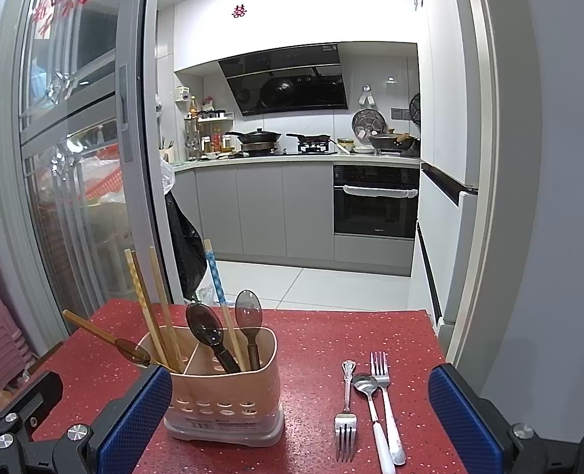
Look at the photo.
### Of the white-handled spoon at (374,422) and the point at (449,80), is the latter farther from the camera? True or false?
True

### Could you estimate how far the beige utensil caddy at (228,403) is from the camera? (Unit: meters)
Roughly 0.273 m

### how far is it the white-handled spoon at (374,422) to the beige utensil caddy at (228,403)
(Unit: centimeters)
Roughly 18.2 cm

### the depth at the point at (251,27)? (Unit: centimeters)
Roughly 179.9 cm

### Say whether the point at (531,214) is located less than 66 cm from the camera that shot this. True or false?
True

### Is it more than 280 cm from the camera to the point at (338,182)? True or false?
False

